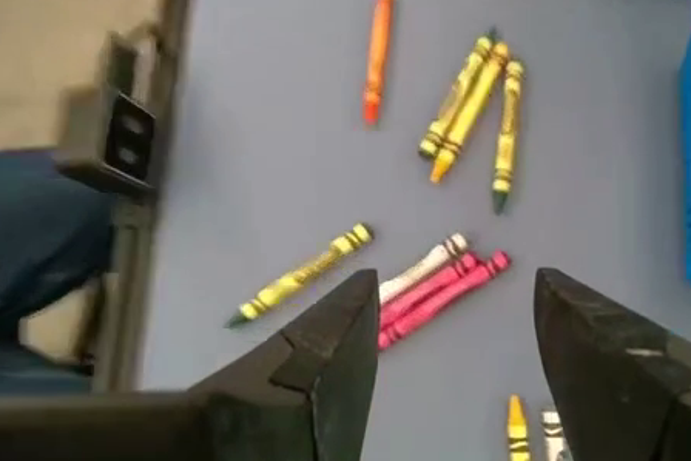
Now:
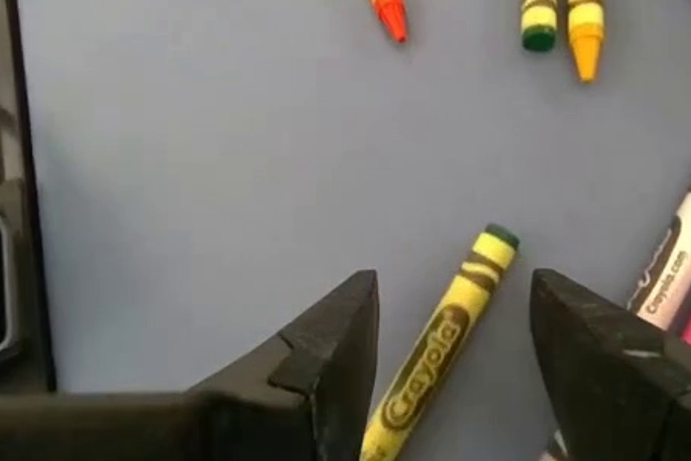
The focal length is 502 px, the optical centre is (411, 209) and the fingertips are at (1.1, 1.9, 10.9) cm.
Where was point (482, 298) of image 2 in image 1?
[348, 248]
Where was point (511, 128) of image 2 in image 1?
[395, 187]
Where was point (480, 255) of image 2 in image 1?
[355, 232]
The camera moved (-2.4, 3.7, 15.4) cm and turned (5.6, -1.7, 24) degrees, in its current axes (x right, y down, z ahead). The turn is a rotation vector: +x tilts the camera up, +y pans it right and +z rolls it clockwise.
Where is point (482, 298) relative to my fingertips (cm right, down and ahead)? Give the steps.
In image 1: (348, 248)
Lens distortion: small
With the camera's turn undone = (348, 248) rotated by (-5.6, 1.7, -24) degrees = (394, 316)
Shift in x = 394 − 482 = -88 px
Pixels from centre = 394 − 411 = -17 px
Depth = (focal length × move right − pixels from centre × move ahead) / shift = (502 × (-2.4) − (-17) × 15.4) / (-88) = (-1204.8 − (-261.8)) / (-88) = -943 / (-88) = 10.7 cm
Right of the camera = (x − centre x) × depth / focal length = (482 − 411) × 10.7 / 502 = 1.5 cm
Down from the camera = (y − centre y) × depth / focal length = (298 − 209) × 10.7 / 502 = 1.9 cm
From the fingertips = (right, down, depth) − fingertips = (1.5, 1.9, 10.7) − (1.1, 1.9, 10.9) = (0.4, 0.0, -0.2) cm
Between the fingers? yes
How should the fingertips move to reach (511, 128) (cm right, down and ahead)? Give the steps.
In image 1: (395, 187)
Lens distortion: small
With the camera's turn undone = (395, 187) rotated by (-5.6, 1.7, -24) degrees = (412, 240)
Shift in y = 240 − 128 = 112 px
Pixels from centre = 240 − 209 = 31 px
Depth = (focal length × move down − pixels from centre × move ahead) / shift = (502 × 3.7 − 31 × 15.4) / 112 = (1857.4 − 477.4) / 112 = 1380 / 112 = 12.3 cm
Right of the camera = (x − centre x) × depth / focal length = (511 − 411) × 12.3 / 502 = 2.5 cm
Down from the camera = (y − centre y) × depth / focal length = (128 − 209) × 12.3 / 502 = -2.0 cm
From the fingertips = (right, down, depth) − fingertips = (2.5, -2.0, 12.3) − (1.1, 1.9, 10.9) = (1.4, -3.9, 1.4) cm
Between the fingers? no
